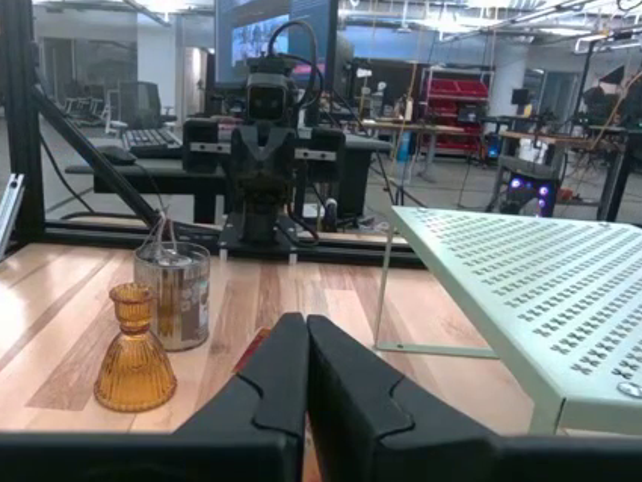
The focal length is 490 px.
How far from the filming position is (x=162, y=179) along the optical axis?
105.4cm

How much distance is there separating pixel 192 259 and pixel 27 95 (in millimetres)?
411

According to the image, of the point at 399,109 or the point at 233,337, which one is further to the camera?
the point at 399,109

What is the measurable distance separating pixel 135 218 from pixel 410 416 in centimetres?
86.5

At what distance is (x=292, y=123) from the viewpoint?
0.611 metres

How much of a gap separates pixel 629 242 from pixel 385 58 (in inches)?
169.32

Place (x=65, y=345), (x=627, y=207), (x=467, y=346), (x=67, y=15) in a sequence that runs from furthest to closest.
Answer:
(x=627, y=207)
(x=67, y=15)
(x=467, y=346)
(x=65, y=345)

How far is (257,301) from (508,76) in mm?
4578

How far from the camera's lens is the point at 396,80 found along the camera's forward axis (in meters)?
4.382

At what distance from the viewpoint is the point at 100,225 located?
76.8 cm

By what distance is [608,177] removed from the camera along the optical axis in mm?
3922

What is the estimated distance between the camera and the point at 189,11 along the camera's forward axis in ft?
12.358

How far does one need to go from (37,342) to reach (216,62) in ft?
3.843

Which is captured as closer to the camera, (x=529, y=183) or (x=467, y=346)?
(x=467, y=346)

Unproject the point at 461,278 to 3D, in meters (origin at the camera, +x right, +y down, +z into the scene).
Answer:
(0.079, 0.022, 0.295)

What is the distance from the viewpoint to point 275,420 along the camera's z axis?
60 mm

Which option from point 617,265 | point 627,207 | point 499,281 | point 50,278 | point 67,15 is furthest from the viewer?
point 627,207

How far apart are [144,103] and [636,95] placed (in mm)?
3583

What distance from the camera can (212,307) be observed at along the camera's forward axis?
0.574m

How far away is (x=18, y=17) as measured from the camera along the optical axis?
0.633 metres

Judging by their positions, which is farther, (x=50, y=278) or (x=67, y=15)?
(x=67, y=15)

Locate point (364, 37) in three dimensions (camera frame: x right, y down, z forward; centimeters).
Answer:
(36.4, -175.8, 437.3)

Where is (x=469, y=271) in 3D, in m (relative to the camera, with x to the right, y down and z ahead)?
(0.087, 0.018, 0.309)
